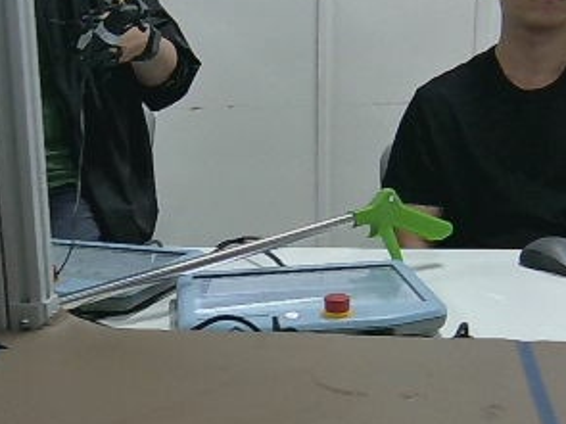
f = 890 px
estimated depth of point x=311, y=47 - 2.51 m
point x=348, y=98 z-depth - 2.53 m
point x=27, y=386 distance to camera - 0.59 m
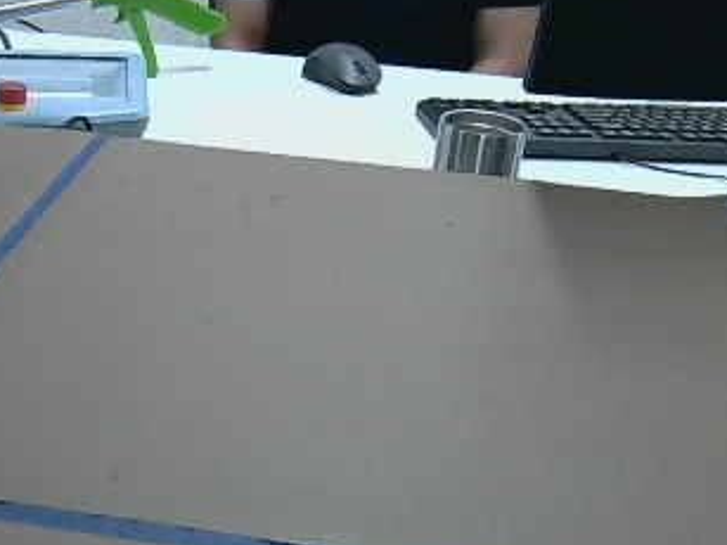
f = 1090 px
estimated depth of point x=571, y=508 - 0.39 m
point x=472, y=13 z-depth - 1.57 m
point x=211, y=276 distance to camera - 0.53 m
